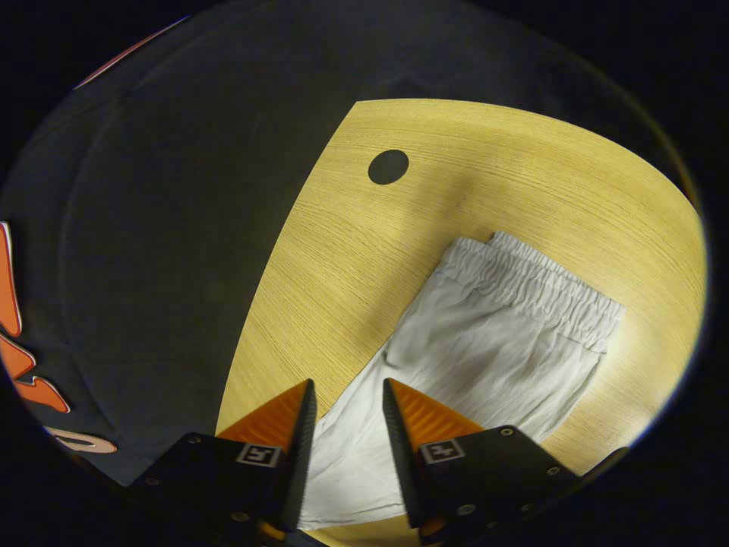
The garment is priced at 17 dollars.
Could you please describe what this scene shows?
A pale garment with a gathered elastic waist lies on a light wood-grain surface with a dark round spot on it. Two black and orange gripper fingers reach in from the bottom of the view. The surroundings are mostly dark, with some orange shapes edged in white at the left.
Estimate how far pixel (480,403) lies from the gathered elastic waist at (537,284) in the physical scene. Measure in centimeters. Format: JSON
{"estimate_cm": 11.5}
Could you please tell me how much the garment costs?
The garment costs 17 dollars.
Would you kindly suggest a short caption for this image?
A robot gripper hovers over clothing laid on a tabletop.
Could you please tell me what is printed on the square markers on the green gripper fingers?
The fingers are black and orange, not green; the markers have black-and-white patterns.
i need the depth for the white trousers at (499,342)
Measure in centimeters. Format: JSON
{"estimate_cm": 16.1}
